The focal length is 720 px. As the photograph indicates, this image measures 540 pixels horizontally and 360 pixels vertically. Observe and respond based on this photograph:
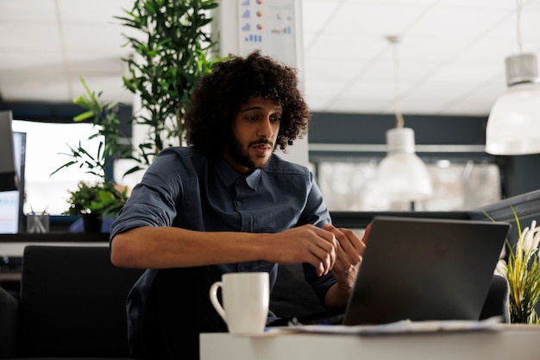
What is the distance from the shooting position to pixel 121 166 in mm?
6988

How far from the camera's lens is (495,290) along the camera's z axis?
1.28m

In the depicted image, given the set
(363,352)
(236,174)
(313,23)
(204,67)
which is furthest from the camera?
(313,23)

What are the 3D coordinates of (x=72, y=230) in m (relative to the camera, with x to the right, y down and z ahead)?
(-1.12, 0.28, 4.07)

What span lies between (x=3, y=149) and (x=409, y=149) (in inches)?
119

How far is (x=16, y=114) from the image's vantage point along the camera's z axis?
22.9 ft

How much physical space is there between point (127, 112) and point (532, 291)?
236 inches

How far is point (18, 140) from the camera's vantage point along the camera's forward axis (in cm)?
362

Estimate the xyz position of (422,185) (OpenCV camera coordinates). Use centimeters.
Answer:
(108, 4, 509)

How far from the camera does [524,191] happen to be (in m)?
7.82

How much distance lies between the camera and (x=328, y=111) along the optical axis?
775cm

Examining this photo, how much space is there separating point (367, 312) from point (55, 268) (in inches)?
53.3

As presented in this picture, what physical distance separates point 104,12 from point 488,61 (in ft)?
10.6

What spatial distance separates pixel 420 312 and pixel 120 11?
13.8 ft

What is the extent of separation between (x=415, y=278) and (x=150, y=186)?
2.31 ft

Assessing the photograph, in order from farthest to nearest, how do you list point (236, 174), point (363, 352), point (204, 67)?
point (204, 67)
point (236, 174)
point (363, 352)

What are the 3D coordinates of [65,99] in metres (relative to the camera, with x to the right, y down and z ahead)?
(-1.99, -0.78, 6.98)

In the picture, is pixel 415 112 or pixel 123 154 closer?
pixel 123 154

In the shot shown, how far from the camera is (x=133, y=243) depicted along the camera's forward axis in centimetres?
129

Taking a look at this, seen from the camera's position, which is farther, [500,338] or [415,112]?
[415,112]

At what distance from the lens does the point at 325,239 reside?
1.18 m

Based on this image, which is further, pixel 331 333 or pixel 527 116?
pixel 527 116

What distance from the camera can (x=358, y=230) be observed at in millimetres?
3021
